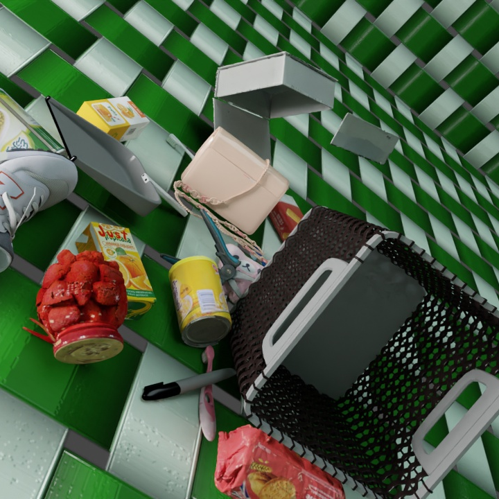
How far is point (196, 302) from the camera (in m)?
0.791
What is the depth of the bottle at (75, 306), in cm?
66.9
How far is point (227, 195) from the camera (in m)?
0.946
